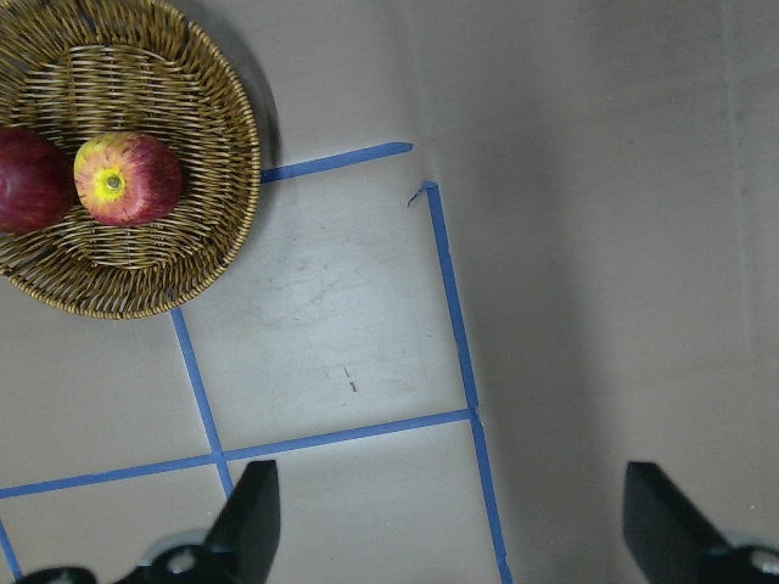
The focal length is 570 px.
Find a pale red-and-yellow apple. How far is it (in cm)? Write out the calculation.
Location: (127, 178)
Edges: (128, 134), (128, 226)
Span in the image = 226 − 134 = 92 px
Real span ≈ 6.5 cm
Depth = focal length × real span / span in the image = 570 × 6.5 / 92 = 40.3 cm
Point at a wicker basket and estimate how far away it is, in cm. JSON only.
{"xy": [195, 84], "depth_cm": 43.7}
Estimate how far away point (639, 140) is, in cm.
44.1
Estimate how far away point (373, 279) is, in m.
0.474
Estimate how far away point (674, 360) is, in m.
0.484
